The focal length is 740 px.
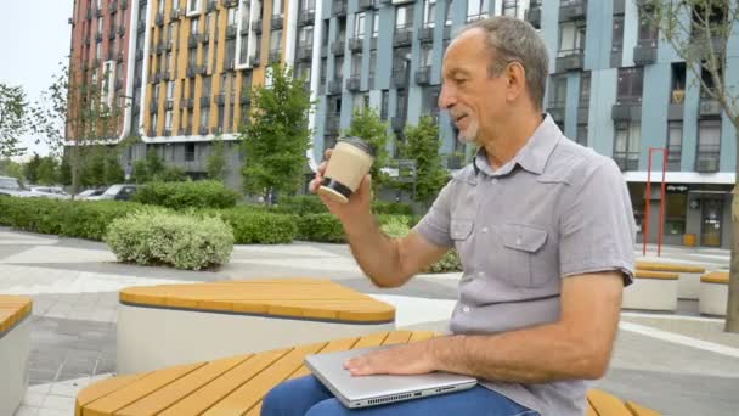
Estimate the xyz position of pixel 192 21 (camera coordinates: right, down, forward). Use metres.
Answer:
(-14.24, -15.02, 59.19)

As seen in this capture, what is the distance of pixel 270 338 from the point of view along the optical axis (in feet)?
15.0

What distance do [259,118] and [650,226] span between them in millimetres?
22515

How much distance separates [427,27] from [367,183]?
4356 centimetres

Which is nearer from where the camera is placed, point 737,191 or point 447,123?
point 737,191

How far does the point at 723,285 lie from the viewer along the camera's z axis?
10.1 m

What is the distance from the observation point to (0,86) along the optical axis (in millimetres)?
29422

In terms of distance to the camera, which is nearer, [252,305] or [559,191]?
[559,191]

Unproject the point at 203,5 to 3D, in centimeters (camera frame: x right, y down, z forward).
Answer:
(-1306, -1593, 5788)

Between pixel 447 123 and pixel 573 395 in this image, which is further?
pixel 447 123

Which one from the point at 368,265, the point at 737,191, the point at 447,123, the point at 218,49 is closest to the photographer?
the point at 368,265

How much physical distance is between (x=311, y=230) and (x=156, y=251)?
1100 cm

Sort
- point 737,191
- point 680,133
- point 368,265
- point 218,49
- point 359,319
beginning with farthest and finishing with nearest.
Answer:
point 218,49, point 680,133, point 737,191, point 359,319, point 368,265

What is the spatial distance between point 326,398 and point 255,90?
82.6 ft

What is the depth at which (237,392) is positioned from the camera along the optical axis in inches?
105

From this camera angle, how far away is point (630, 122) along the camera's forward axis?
37.3 m

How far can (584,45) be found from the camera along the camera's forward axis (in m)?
38.9

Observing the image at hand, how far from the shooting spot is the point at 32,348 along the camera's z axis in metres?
5.59

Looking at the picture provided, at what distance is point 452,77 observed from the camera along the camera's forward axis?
201 cm

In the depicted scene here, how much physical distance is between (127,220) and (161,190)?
7.36 metres

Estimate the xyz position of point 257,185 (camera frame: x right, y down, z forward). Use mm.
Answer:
(-3955, -791, 25859)

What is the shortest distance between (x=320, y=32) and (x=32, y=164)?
4140cm

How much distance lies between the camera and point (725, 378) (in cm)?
597
